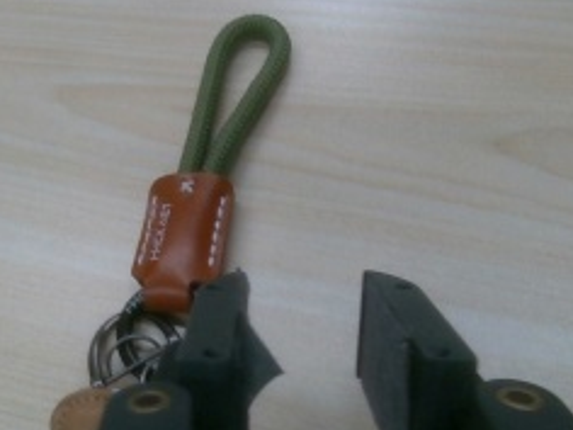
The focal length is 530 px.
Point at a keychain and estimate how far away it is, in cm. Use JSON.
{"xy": [183, 234], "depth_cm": 14.4}
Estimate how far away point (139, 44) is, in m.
0.19
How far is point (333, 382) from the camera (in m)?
0.14
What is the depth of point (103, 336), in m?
0.14
